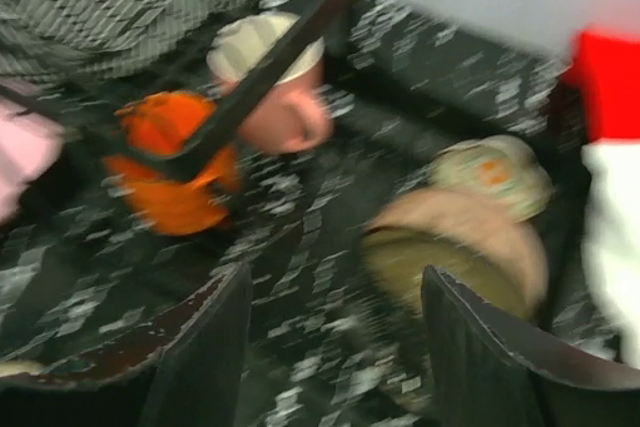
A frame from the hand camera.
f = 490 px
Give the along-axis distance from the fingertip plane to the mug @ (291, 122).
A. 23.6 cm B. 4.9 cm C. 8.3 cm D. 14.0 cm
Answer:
A. 23.6 cm
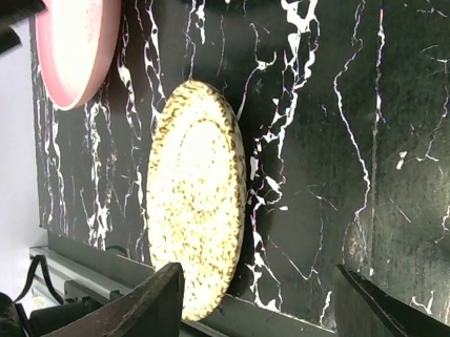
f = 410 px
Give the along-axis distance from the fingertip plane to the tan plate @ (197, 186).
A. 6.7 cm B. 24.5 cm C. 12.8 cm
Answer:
C. 12.8 cm
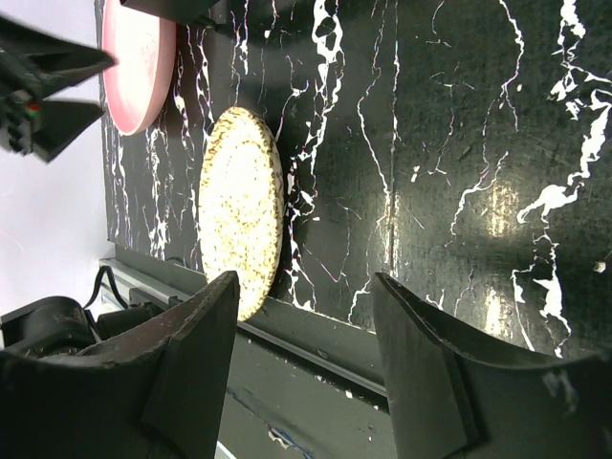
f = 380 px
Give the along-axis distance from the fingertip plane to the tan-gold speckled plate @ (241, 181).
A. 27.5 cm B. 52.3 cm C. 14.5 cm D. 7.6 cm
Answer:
C. 14.5 cm
